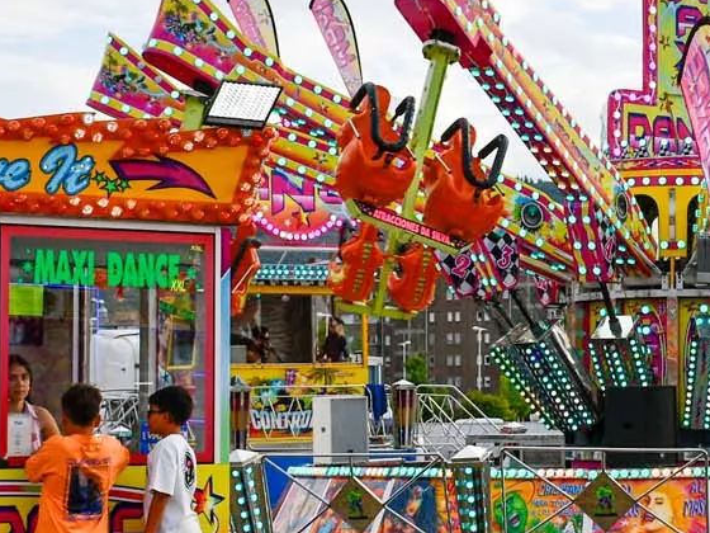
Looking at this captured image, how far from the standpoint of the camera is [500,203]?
1647 centimetres

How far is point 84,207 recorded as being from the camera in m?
8.31

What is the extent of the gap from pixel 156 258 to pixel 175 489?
113cm

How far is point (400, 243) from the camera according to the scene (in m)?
17.8

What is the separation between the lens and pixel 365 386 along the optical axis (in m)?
36.6

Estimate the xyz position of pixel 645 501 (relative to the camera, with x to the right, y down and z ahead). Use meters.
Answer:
(2.06, 1.67, 12.40)

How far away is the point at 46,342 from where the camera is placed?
27.7 ft

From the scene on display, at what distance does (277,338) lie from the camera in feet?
158

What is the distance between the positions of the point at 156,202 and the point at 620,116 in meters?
12.0

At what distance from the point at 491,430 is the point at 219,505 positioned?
17.7 metres

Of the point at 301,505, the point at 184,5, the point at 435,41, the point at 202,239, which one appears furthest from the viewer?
the point at 184,5

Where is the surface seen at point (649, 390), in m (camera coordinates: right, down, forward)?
(2.73, 1.15, 16.19)

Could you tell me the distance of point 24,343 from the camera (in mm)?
8338

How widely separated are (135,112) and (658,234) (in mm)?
6164

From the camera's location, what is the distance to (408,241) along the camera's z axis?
17.7 metres

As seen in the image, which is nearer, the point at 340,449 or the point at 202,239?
the point at 202,239

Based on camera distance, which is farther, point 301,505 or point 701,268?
point 701,268

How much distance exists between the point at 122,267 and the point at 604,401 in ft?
33.8

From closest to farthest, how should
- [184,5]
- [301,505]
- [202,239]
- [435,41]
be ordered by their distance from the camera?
[202,239]
[301,505]
[435,41]
[184,5]

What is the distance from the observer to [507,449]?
13931 millimetres

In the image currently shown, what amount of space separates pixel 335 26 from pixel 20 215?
13.2 m

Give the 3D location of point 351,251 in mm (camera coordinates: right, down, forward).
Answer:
(-28, -158, 19111)
